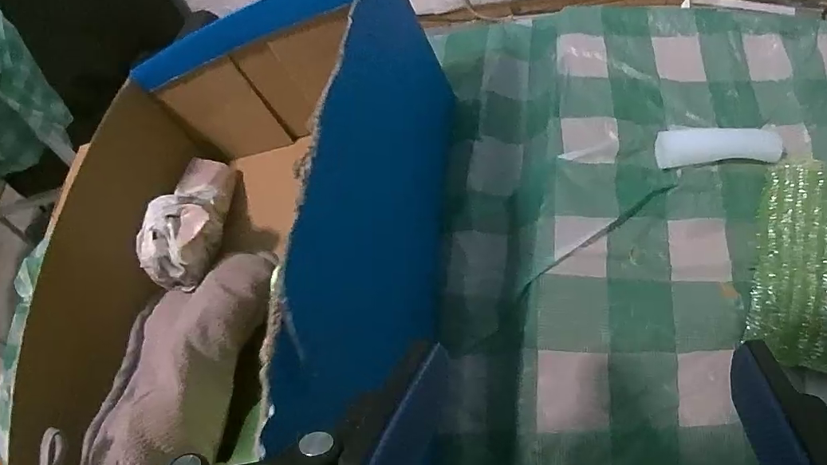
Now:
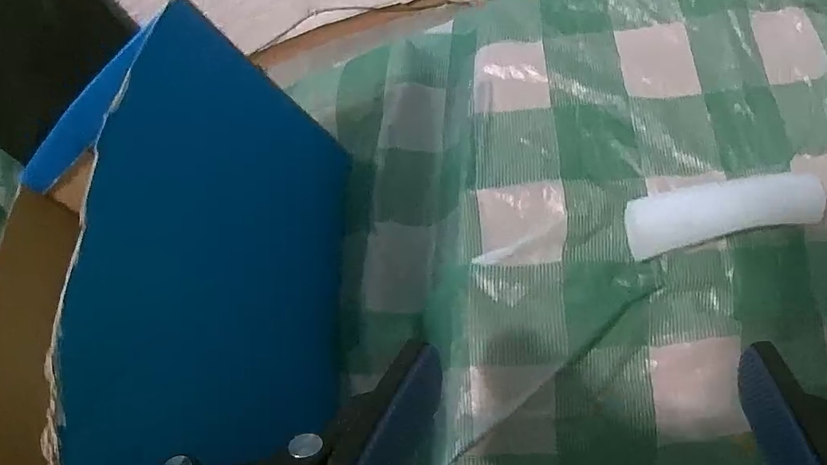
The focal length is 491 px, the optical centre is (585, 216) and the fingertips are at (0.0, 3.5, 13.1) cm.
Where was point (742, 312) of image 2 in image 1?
[727, 208]
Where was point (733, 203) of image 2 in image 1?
[723, 140]
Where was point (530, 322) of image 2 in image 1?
[593, 195]
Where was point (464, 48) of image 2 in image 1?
[544, 36]
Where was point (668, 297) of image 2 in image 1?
[680, 193]
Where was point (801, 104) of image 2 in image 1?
[771, 95]
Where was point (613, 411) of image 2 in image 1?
[643, 256]
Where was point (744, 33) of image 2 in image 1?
[737, 47]
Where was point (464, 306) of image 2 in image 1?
[551, 181]
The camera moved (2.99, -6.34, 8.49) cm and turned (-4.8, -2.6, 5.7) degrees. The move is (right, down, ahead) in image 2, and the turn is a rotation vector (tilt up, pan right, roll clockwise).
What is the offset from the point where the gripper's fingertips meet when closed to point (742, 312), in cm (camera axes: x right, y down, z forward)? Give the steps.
Same point in image 1: (727, 208)
Lens distortion: small
Without the rotation = (727, 208) rotated by (4.8, 2.6, -5.7) degrees = (749, 151)
Disparity in y = 151 - 312 = -161 px
Pixels from centre = 151 - 216 = -65 px
Depth = (focal length × move down - pixels from centre × move ahead) / disparity = (491 × (-6.34) - (-65) × 8.49) / (-161) = (-3112.94 - (-551.85)) / (-161) = -2561.09 / (-161) = 15.9 cm
Right of the camera ≈ 5.4 cm
Down from the camera ≈ 3.3 cm
From the fingertips = (right, down, depth) - fingertips = (5.4, 3.3, 15.9) - (0.0, 3.5, 13.1) = (5.4, -0.2, 2.8) cm
Is that point where the fingertips would close? no
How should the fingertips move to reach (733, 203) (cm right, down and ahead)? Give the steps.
Same point in image 1: (723, 140)
Lens distortion: small
Without the rotation = (723, 140) rotated by (4.8, 2.6, -5.7) degrees = (739, 81)
Disparity in y = 81 - 203 = -122 px
Pixels from centre = 81 - 216 = -135 px
Depth = (focal length × move down - pixels from centre × move ahead) / disparity = (491 × (-6.34) - (-135) × 8.49) / (-122) = (-3112.94 - (-1146.15)) / (-122) = -1966.79 / (-122) = 16.1 cm
Right of the camera = (x - centre x) × depth / focal length = (733 - 585) × 16.1 / 491 = 4.9 cm
Down from the camera = (y - centre y) × depth / focal length = (203 - 216) × 16.1 / 491 = -0.4 cm
From the fingertips = (right, down, depth) - fingertips = (4.9, -0.4, 16.1) - (0.0, 3.5, 13.1) = (4.9, -3.9, 3.0) cm
Is that point where the fingertips would close? no
